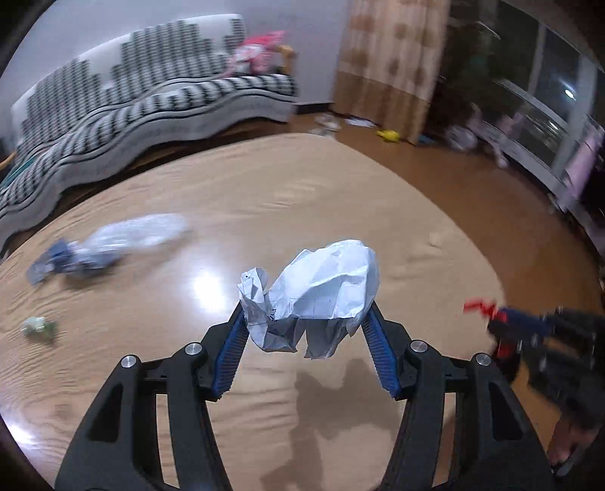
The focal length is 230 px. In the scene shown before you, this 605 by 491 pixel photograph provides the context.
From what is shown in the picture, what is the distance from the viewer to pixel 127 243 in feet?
0.72

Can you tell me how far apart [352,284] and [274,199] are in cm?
23.0

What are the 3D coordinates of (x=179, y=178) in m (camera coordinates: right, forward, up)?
(-0.206, 0.337, 0.111)

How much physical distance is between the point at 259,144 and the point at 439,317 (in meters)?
0.42

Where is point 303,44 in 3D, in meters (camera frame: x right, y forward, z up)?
(-0.003, 1.367, 1.624)

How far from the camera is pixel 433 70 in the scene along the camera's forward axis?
45.38 inches

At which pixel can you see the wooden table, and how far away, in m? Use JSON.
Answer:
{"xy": [264, 196], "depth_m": 0.310}

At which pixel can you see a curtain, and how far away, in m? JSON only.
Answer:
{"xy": [390, 65], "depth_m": 1.365}

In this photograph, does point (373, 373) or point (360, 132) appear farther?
point (360, 132)

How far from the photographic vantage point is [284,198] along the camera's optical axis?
12.21 inches

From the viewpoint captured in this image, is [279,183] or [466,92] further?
[466,92]

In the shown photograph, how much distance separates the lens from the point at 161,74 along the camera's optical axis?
2.718 feet

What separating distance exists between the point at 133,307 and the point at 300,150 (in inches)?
14.62

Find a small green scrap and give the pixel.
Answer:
[38,327]

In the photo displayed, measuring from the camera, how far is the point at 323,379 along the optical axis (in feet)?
0.54

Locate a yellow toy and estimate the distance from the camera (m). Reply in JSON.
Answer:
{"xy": [390, 135], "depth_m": 1.582}

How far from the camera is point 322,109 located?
193.5 centimetres

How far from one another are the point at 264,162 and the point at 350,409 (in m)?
0.37

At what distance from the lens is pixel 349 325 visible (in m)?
0.10

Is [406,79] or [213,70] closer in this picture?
[213,70]

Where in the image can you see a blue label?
(61, 255)

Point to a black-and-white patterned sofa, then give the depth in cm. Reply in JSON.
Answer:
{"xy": [132, 105], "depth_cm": 65.3}

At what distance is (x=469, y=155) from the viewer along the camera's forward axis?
1765mm
